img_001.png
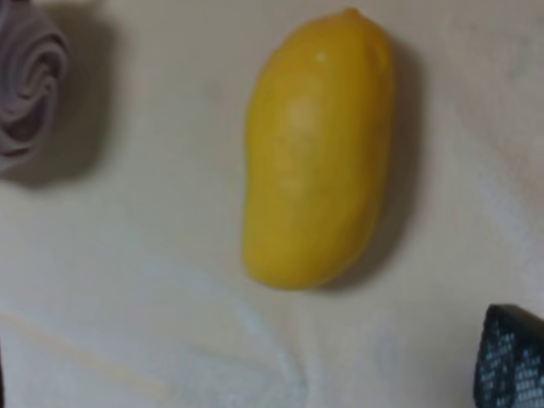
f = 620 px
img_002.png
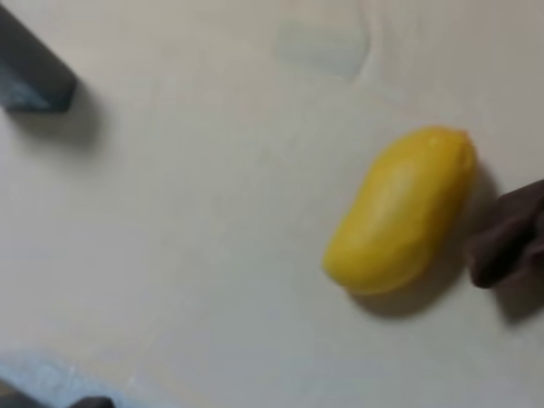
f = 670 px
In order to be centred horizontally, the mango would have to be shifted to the left.
